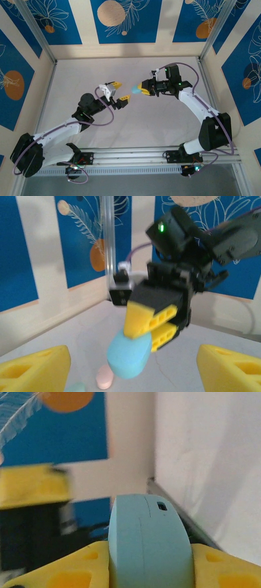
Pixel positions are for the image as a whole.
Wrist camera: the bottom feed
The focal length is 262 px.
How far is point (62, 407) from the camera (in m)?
0.694
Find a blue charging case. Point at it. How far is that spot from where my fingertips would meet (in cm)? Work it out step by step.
Where the fingertips would meet: pixel (153, 557), depth ≈ 9.4 cm
Blue charging case: pixel (150, 557), depth ≈ 7.5 cm
Ahead = object depth − fingertip depth = 7.5 − 9.4 = -1.9 cm
Right of the fingertips ≈ -0.1 cm
Down from the fingertips ≈ -0.7 cm
Straight-line distance = √(ahead² + right² + down²) = √((-1.9)² + (-0.1)² + (-0.7)²) = 2.0 cm
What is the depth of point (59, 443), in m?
0.721
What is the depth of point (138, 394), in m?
0.751
